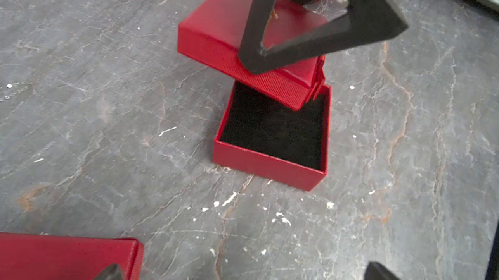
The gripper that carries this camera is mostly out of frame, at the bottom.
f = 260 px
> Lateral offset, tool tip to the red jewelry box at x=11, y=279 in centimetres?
left by 11.0
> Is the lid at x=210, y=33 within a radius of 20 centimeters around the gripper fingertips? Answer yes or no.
Yes
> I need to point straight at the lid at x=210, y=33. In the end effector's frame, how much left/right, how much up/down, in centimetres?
left by 1.9, up by 6.4
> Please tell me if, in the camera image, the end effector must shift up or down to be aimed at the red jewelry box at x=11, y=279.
down
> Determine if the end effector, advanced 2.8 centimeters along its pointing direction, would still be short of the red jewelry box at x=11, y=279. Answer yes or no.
No
